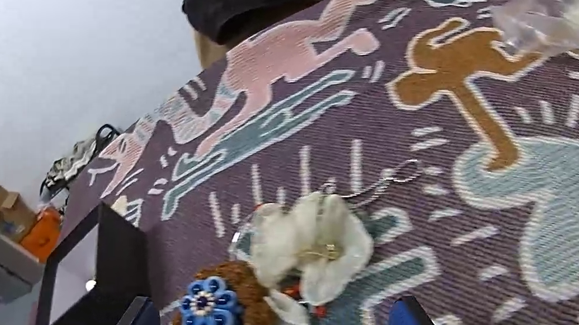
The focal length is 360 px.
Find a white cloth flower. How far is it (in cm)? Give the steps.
Pixel: (320, 241)
Edge pixels: (251, 242), (371, 254)
Apparent size = sqrt((371 - 251)^2 + (254 - 242)^2) = 121 px
Real size ≈ 7.2 cm
Distance from the camera = focal length * real size / apparent size = 360 * 7.2 / 121 = 21.4 cm
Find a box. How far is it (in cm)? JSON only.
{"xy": [7, 212], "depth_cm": 203.8}
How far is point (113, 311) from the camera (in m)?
0.257
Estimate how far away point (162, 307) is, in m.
0.278
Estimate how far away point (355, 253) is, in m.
0.199
